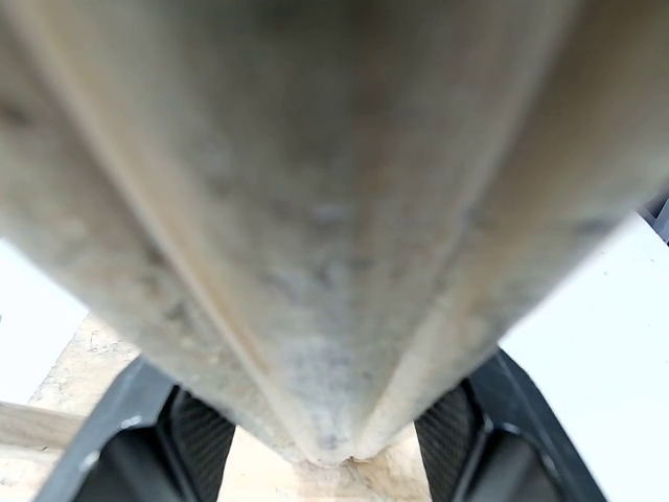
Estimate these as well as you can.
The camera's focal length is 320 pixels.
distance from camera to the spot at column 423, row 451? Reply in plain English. The distance from the camera to the spot at column 423, row 451 is 3.0 inches.
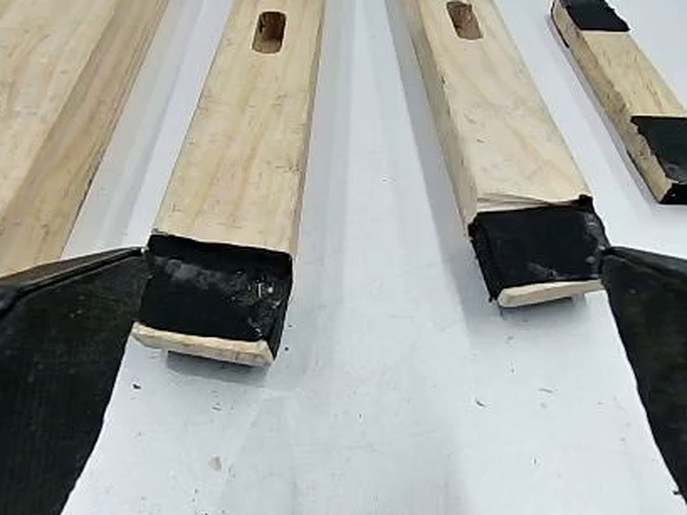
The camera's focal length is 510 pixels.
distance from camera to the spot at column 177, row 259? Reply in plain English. The distance from the camera to the spot at column 177, row 259 is 5.1 inches.
